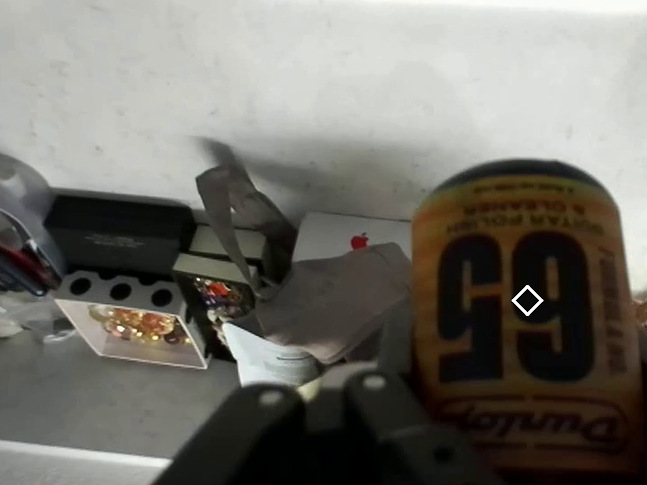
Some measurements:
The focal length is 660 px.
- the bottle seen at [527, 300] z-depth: 13.0 centimeters.
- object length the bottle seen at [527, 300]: 6.7 centimeters.
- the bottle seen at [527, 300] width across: 4.6 centimeters.
